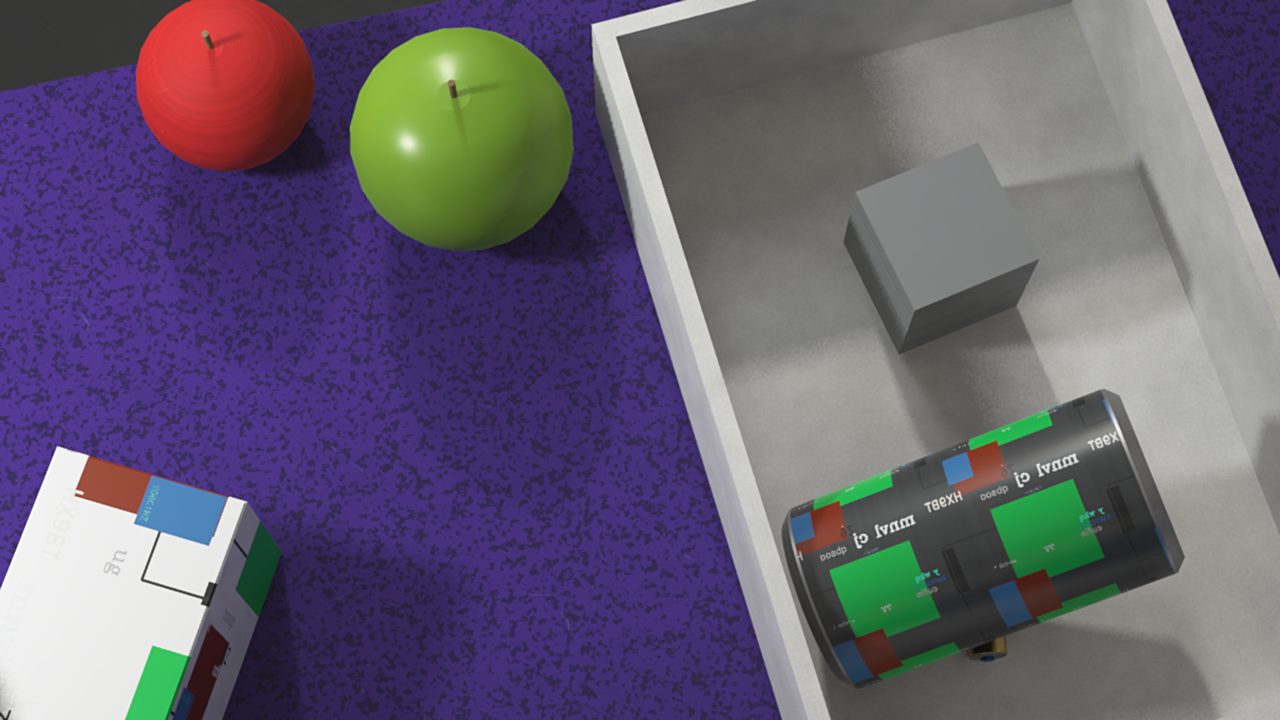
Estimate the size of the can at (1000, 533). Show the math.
Physical span ≈ 12.1 cm
Endpoints: (803, 609), (1151, 476)
Span in pixels = √((1151 − 803)² + (609 − 476)²) = 373 px
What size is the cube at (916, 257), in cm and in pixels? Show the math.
Physical span ≈ 6.4 cm
Endpoints: (864, 284), (1013, 210)
Span in pixels = √((1013 − 864)² + (284 − 210)²) = 166 px
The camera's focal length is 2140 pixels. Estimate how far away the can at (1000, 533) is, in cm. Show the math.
Depth = focal length × physical span ÷ span in pixels = 2140 × 12.1 ÷ 373 = 69.4 cm
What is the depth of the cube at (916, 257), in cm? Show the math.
Depth = focal length × physical span ÷ span in pixels = 2140 × 6.4 ÷ 166 = 82.5 cm
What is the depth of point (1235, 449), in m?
0.789
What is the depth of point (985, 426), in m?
0.792
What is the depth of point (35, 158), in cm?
82.9
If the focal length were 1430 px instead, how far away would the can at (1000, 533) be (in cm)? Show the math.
Depth = focal length × physical span ÷ span in pixels = 1430 × 12.1 ÷ 373 = 46.4 cm
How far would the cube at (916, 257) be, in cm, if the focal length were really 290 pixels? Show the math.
Depth = focal length × physical span ÷ span in pixels = 290 × 6.4 ÷ 166 = 11.2 cm
